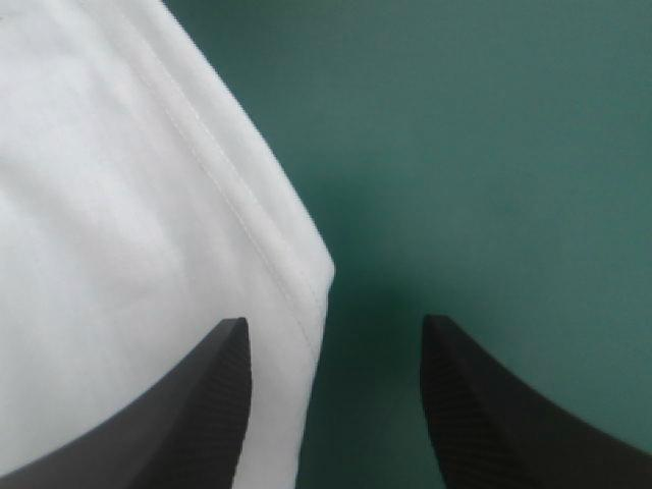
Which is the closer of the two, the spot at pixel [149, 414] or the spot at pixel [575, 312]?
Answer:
The spot at pixel [149, 414]
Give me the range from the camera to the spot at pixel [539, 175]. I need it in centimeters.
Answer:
14.7 cm
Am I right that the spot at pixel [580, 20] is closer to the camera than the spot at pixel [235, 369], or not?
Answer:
No
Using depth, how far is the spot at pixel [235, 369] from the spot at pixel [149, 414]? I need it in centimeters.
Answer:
2.8 cm
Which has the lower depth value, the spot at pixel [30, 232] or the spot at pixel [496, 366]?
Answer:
The spot at pixel [496, 366]
